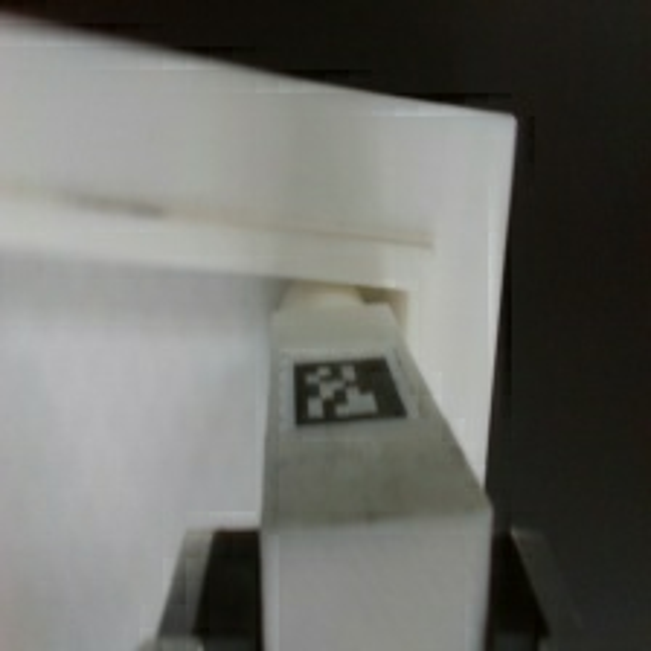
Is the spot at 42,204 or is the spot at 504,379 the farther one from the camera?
spot at 504,379
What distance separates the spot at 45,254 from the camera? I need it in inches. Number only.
5.5
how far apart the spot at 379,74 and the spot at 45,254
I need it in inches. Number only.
4.2
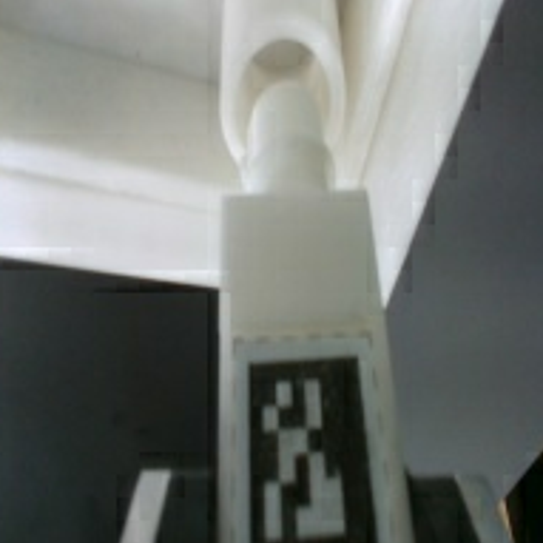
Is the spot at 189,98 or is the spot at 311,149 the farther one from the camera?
spot at 189,98
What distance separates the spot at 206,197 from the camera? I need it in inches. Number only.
5.1
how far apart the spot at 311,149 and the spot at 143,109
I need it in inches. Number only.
2.4
